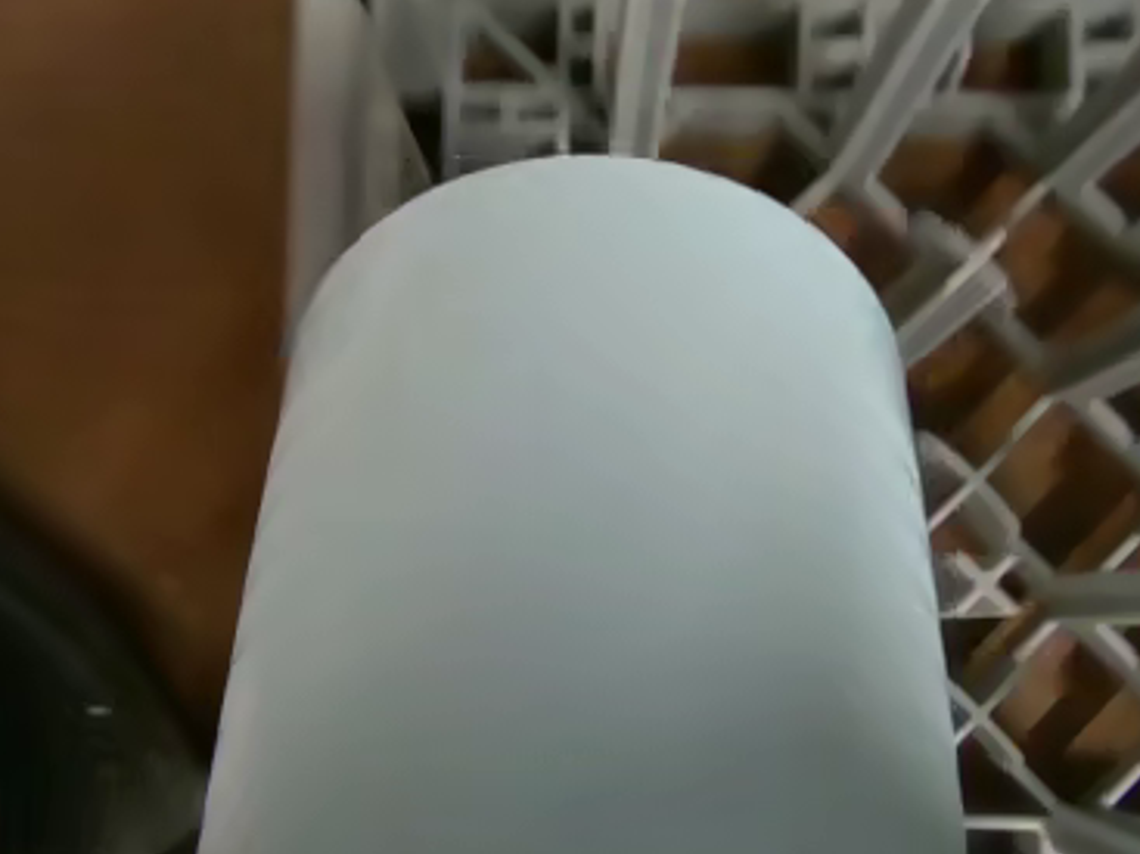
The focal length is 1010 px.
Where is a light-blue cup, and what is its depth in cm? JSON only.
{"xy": [591, 582], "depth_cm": 7.4}
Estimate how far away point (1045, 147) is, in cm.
24.6
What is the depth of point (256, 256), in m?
0.267
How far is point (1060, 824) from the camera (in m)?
0.227
